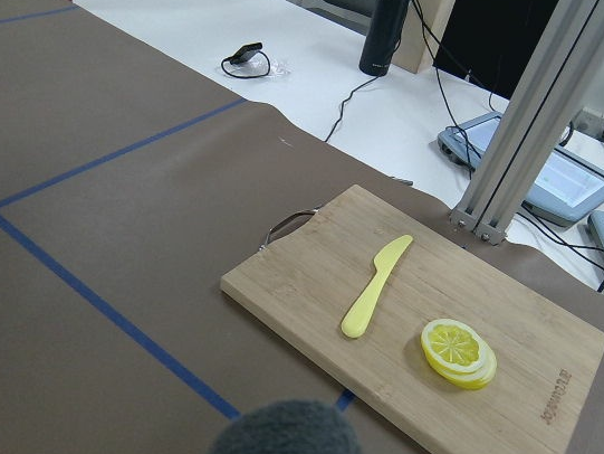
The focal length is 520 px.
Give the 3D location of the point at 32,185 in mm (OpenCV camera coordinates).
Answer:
(-291, -45, 566)

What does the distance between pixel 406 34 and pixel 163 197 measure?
33.85 inches

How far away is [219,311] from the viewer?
48.1cm

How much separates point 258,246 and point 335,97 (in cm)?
62.1

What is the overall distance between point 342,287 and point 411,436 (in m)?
0.15

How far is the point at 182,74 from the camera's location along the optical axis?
816 mm

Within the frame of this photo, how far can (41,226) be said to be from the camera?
0.52 meters

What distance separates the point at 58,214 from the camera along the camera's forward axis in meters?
0.54

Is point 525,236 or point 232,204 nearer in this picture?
point 232,204

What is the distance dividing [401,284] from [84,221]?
0.33 m

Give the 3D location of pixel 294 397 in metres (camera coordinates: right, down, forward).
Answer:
(-0.006, 0.141, 0.424)

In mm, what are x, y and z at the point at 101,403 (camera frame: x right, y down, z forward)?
(-154, 135, 395)

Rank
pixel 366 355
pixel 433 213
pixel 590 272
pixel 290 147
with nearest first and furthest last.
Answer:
pixel 366 355
pixel 433 213
pixel 290 147
pixel 590 272

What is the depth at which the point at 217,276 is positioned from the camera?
1.683 feet

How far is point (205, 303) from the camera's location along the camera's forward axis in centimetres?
48.5

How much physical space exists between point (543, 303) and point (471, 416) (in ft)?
0.60

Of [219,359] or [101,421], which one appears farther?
[219,359]

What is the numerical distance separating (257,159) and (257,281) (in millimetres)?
229

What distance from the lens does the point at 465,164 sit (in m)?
0.96

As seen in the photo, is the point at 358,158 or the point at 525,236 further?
the point at 358,158

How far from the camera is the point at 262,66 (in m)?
1.13

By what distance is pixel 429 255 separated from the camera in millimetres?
569

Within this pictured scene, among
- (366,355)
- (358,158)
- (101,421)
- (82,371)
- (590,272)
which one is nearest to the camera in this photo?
(101,421)
